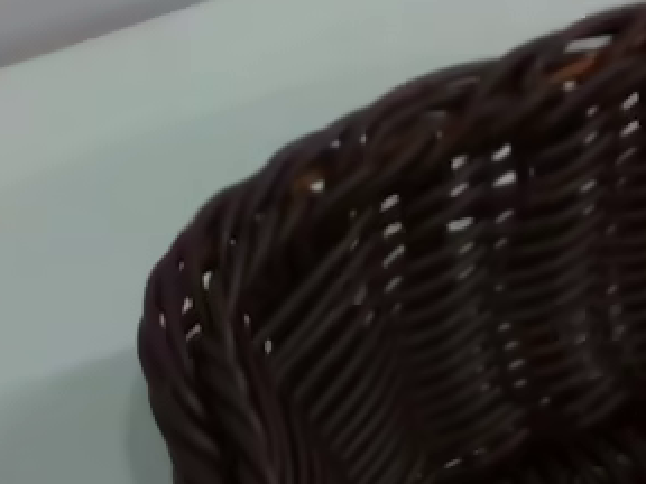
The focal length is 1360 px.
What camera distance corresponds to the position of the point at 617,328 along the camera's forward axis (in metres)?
0.40

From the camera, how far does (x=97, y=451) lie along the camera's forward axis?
1.339 ft

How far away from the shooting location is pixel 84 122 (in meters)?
0.49

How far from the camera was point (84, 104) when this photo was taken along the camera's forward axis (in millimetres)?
494

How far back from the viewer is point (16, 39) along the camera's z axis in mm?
508

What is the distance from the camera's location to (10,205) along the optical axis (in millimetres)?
467

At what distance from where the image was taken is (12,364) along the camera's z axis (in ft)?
1.41

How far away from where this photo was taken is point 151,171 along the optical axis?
0.47 m

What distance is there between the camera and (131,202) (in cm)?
46.6
